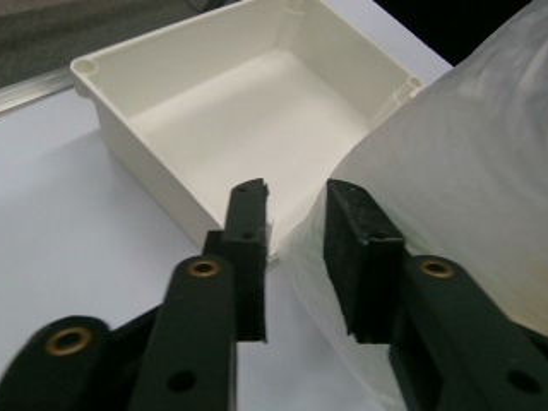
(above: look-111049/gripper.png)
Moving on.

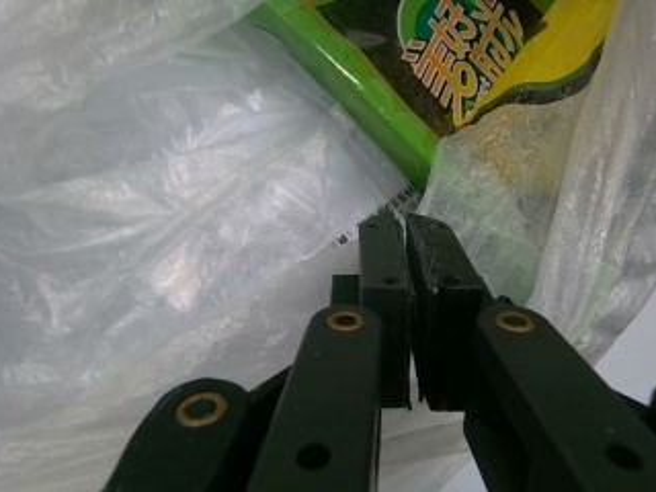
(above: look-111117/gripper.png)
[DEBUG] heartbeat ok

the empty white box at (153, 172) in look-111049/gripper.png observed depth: 29 centimeters
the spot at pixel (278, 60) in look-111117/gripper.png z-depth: 14 centimeters
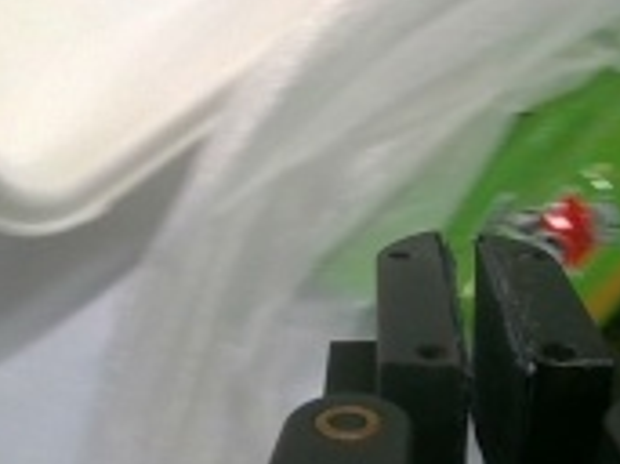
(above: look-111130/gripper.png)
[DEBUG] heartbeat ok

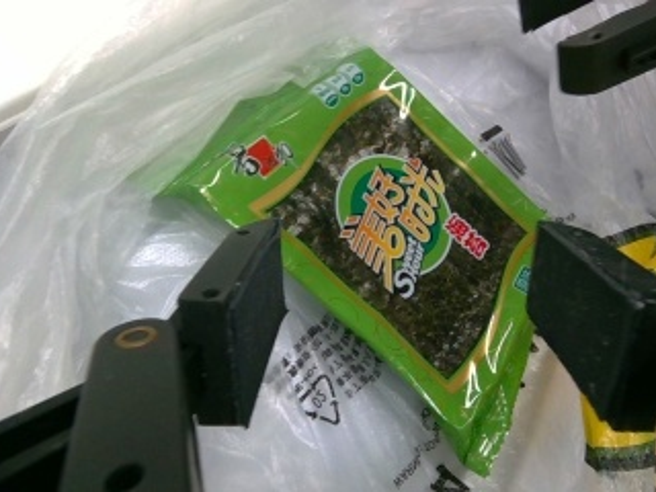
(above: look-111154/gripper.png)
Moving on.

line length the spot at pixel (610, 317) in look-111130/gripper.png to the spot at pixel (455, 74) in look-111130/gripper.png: 6 centimeters
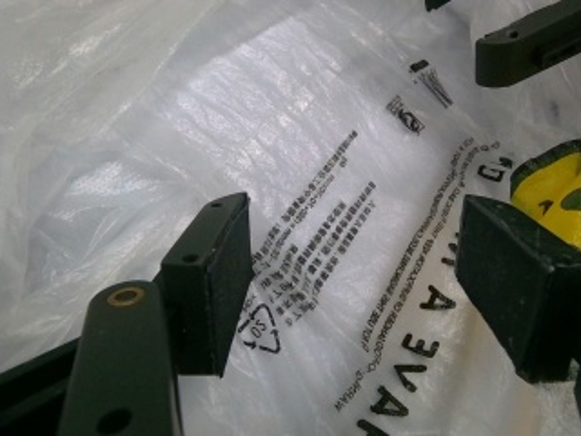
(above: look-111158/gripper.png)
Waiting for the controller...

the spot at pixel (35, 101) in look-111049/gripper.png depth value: 34 centimeters
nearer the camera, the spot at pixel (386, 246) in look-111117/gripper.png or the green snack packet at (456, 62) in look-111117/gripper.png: The spot at pixel (386, 246) in look-111117/gripper.png
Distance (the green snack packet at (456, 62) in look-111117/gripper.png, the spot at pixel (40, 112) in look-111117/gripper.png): 12 centimeters
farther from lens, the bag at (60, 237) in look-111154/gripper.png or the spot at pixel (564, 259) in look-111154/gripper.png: The bag at (60, 237) in look-111154/gripper.png
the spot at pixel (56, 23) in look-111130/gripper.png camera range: 16 centimeters
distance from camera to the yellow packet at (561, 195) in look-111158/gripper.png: 15 centimeters
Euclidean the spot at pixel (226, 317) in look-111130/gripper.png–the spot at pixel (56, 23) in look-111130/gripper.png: 7 centimeters
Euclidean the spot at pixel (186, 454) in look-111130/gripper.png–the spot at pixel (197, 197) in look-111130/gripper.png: 5 centimeters
